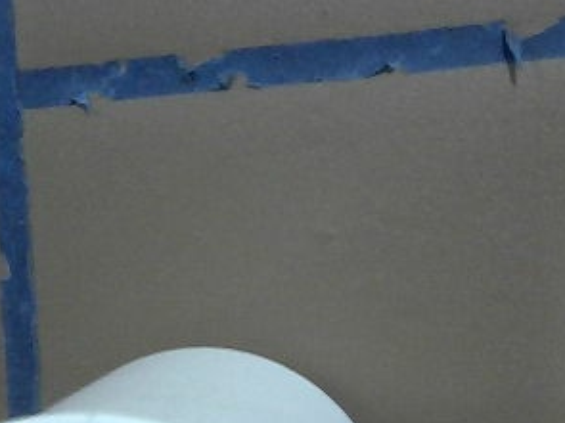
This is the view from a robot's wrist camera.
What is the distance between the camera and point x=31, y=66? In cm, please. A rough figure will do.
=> Point x=31, y=66 sits about 22 centimetres away.
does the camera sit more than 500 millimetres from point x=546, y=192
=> No.
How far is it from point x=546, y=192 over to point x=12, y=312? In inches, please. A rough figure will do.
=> Looks like 5 inches.
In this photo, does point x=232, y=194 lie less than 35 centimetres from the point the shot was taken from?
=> Yes.
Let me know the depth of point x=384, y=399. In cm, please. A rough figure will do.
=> I'd estimate 21 centimetres.
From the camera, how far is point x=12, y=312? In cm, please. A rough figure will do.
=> Approximately 23 centimetres.
